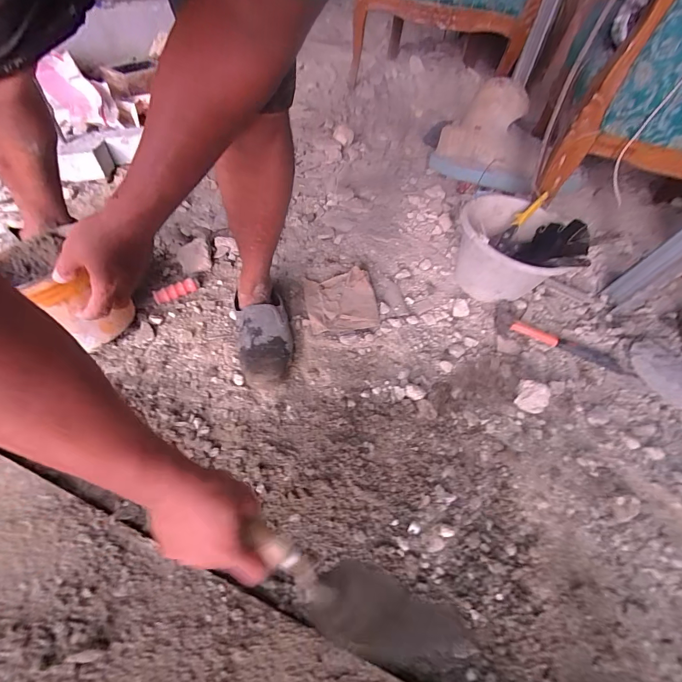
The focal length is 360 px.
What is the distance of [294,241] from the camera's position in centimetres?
93.8

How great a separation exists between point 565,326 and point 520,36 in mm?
1265

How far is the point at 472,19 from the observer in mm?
1312

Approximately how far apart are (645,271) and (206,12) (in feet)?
3.089

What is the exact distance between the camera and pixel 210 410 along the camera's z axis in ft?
2.034

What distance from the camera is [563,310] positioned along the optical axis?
814mm

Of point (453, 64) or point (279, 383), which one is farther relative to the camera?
point (453, 64)

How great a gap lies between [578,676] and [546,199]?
82.3 cm

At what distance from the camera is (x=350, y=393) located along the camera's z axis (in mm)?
661

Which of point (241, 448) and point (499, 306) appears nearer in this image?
point (241, 448)

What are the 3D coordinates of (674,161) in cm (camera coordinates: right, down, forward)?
(64.9, -34.9, 69.2)

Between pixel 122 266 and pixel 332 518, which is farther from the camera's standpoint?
pixel 332 518

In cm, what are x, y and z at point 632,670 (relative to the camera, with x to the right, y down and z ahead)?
(36.2, 40.9, 44.2)

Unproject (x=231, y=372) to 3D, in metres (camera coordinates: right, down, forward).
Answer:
(-0.205, 0.060, 0.666)

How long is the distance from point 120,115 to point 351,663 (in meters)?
1.542

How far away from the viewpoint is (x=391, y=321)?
2.509ft

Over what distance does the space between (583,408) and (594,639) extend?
0.350m

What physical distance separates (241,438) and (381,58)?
1.981m

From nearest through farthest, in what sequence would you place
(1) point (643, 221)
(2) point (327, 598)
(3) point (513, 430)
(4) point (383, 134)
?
(2) point (327, 598) < (3) point (513, 430) < (1) point (643, 221) < (4) point (383, 134)

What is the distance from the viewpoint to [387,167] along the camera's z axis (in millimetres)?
1205

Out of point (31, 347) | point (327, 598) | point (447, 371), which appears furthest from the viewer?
point (447, 371)

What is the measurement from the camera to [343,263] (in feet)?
2.902

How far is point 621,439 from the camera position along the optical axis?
24.76 inches
